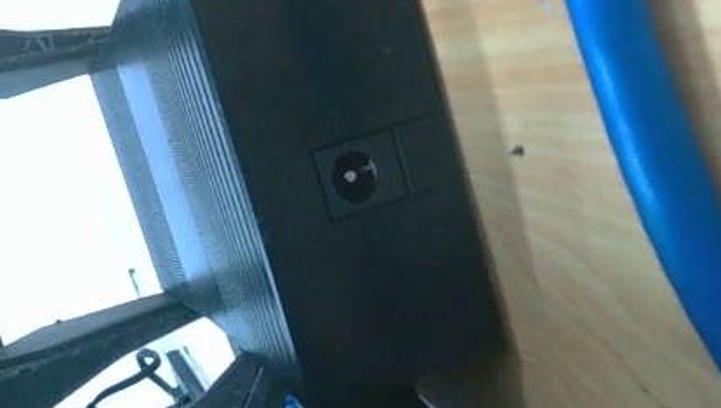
Q: Find the depth of the spot at x=65, y=155.
Options: 35 cm | 72 cm
A: 72 cm
Q: Looking at this photo, what's the depth of the spot at x=79, y=151?
Options: 8 cm | 17 cm | 35 cm | 73 cm
A: 73 cm
Q: How far back from the lens is the spot at x=164, y=238?
Options: 18 cm | 35 cm
A: 18 cm
Q: Distance, the spot at x=79, y=151 to the spot at x=369, y=84?
Options: 69 cm | 115 cm
A: 69 cm
